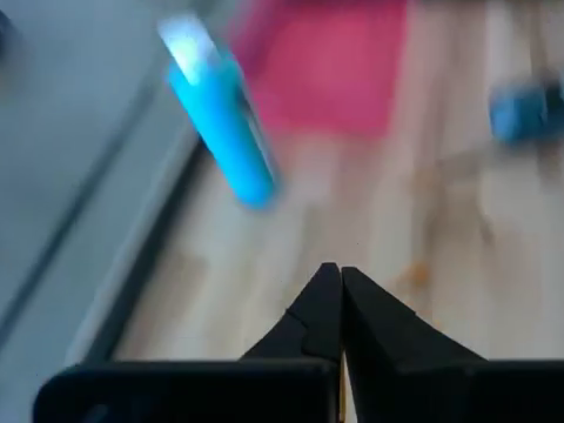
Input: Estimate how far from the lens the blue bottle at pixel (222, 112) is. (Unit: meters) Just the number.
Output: 0.272
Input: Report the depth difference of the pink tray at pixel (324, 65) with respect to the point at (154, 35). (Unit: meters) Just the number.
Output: -1.734
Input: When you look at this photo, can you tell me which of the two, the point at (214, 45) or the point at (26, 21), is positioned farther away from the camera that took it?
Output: point at (26, 21)
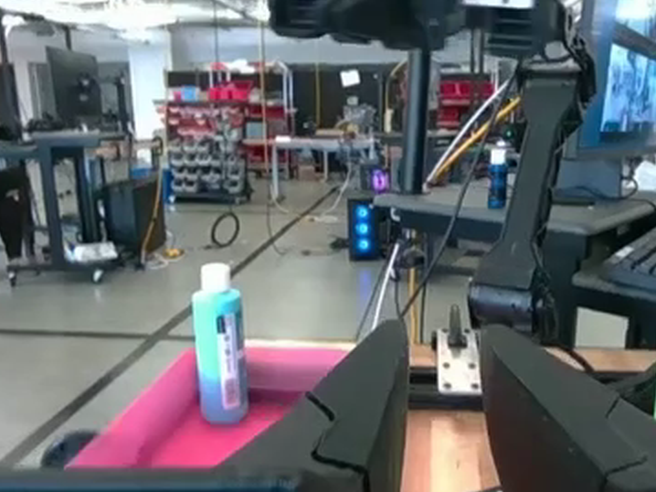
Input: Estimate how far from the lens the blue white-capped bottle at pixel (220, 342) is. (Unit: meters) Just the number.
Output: 0.606
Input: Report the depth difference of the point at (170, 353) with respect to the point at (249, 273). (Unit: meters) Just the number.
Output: -1.191
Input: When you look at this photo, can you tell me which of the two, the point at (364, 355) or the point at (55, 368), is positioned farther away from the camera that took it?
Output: point at (55, 368)
